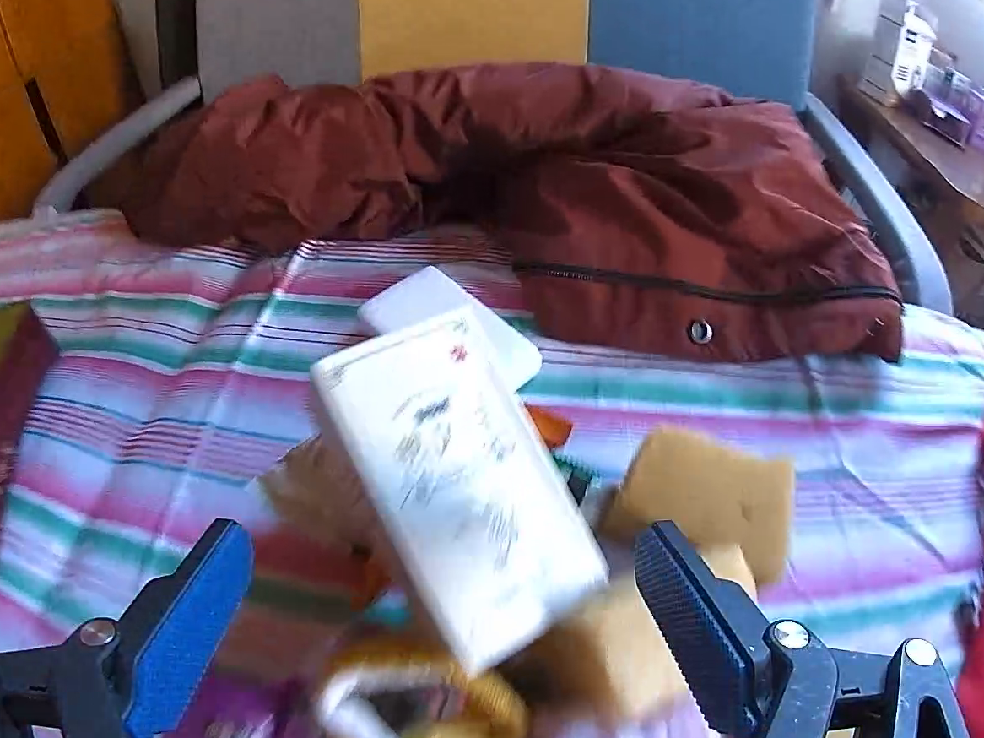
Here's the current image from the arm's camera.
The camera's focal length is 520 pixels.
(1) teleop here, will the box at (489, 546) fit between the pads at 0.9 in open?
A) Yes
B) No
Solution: B
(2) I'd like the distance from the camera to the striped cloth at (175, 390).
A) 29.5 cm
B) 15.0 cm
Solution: A
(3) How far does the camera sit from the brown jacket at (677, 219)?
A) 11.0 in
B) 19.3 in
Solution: A
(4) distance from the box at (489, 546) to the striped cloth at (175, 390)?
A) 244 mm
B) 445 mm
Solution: A
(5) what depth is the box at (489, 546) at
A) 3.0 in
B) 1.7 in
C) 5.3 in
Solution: C
